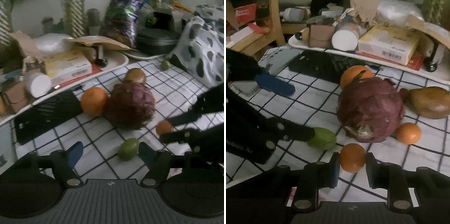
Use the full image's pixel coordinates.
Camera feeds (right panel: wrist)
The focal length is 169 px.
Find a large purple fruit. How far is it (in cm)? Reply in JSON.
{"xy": [370, 108], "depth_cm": 16.4}
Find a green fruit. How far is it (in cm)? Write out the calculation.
Location: (322, 138)
Edge pixels: (319, 149), (325, 128)
Span in pixels = sqrt((325 - 319)**2 + (149 - 128)**2) = 22 px
Actual span ~ 2.6 cm
Distance = focal length * actual span / span in pixels = 169 * 2.6 / 22 = 20.0 cm
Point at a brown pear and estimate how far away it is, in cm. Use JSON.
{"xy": [430, 101], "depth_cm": 21.4}
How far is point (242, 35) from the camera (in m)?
0.553
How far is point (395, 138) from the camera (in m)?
0.213
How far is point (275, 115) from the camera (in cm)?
24.3
